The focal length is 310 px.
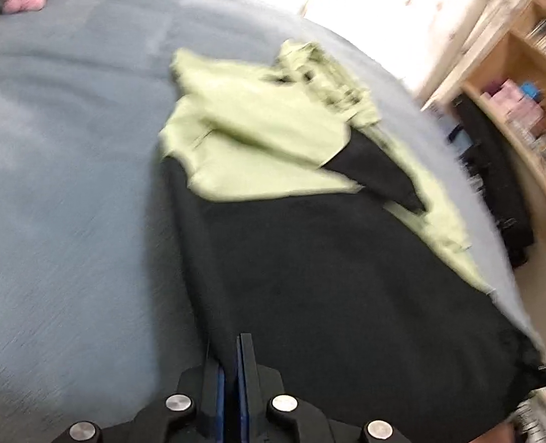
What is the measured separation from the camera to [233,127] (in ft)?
1.084

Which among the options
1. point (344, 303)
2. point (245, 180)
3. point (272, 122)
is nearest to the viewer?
point (344, 303)

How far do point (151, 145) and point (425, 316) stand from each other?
0.328 meters

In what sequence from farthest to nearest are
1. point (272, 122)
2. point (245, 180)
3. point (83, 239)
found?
point (272, 122), point (245, 180), point (83, 239)

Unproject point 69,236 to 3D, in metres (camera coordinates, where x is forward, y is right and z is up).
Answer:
(0.174, -0.135, -0.006)

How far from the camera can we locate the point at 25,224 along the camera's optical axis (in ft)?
0.522

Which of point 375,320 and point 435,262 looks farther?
point 435,262

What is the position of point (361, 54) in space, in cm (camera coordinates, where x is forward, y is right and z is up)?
(116.9, 41.1, 74.0)

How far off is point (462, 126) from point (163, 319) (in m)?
1.573

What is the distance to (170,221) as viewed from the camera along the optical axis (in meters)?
0.223

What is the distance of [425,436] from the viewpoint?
19.4cm

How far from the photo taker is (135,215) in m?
0.211

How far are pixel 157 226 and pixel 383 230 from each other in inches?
9.92

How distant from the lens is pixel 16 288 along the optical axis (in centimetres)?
13.2

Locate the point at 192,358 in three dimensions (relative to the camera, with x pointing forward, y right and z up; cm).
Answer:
(16.8, -4.8, -8.3)

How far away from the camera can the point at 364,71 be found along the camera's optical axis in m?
0.959

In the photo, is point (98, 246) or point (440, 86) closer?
point (98, 246)

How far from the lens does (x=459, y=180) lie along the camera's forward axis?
81.1 cm

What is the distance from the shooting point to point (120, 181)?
22.5 centimetres

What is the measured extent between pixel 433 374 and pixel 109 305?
0.940 feet

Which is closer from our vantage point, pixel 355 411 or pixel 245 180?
pixel 355 411

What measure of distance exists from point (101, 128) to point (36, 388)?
9.28 inches

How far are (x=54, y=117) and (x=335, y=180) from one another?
325mm
